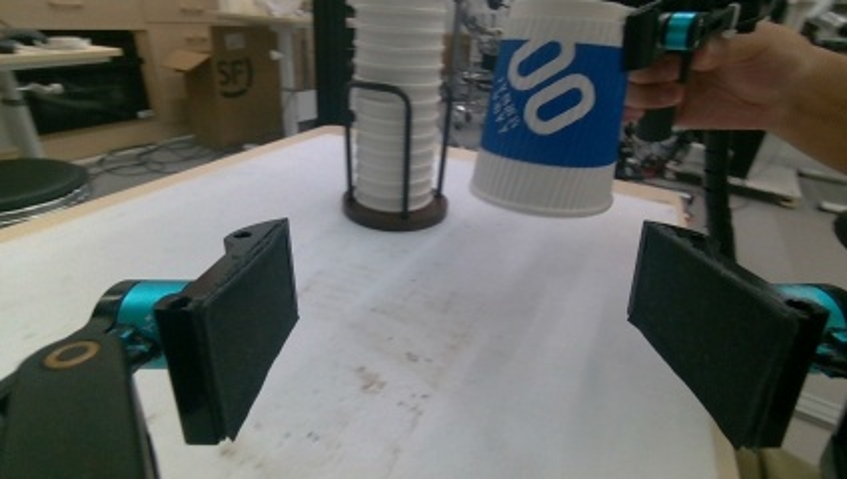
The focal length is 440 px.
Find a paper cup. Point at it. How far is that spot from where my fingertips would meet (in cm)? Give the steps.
Where the fingertips would meet: at (460, 267), depth ≈ 11.4 cm
Paper cup: at (548, 146), depth ≈ 19.8 cm
Forward = object depth - fingertip depth = 19.8 - 11.4 = 8.4 cm
Right of the fingertips ≈ 4.7 cm
Down from the fingertips ≈ -5.0 cm
Total distance = √(forward² + right² + down²) = √(8.4² + 4.7² + (-5.0)²) = 10.8 cm
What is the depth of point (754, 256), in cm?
179.7
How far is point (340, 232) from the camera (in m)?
0.398
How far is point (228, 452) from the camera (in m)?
0.200
